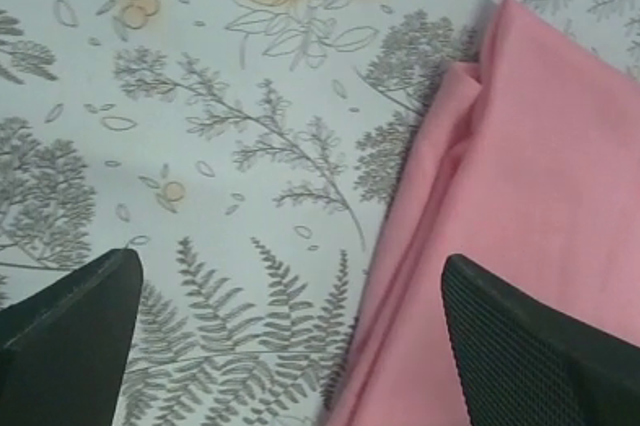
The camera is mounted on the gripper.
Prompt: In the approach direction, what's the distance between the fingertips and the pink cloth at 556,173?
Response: 11.4 cm

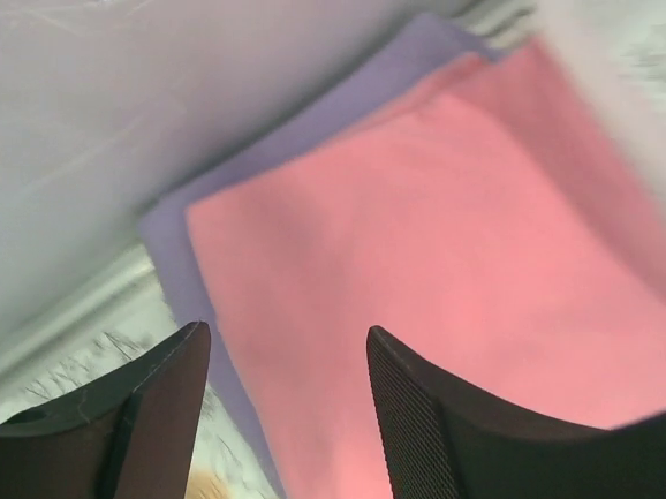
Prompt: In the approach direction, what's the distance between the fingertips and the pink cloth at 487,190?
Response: 8.5 cm

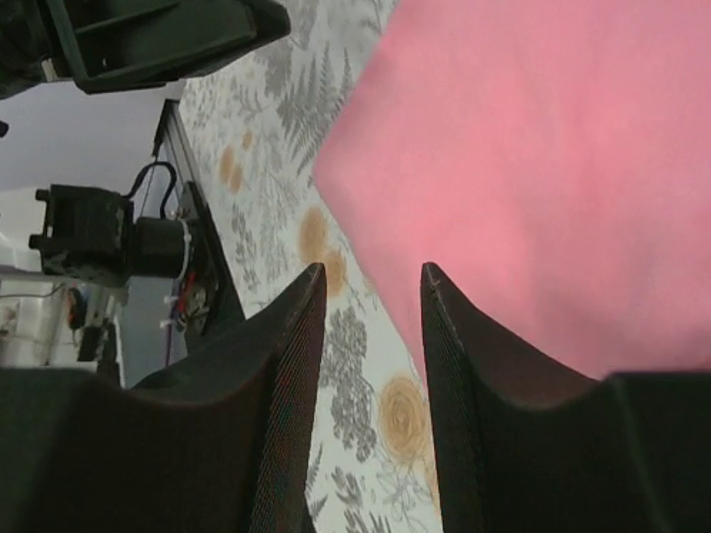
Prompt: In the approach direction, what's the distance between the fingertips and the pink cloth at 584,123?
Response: 6.1 cm

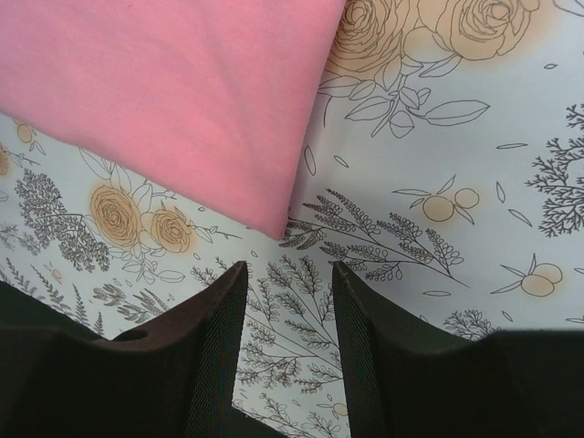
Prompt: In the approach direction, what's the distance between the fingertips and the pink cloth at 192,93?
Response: 5.9 cm

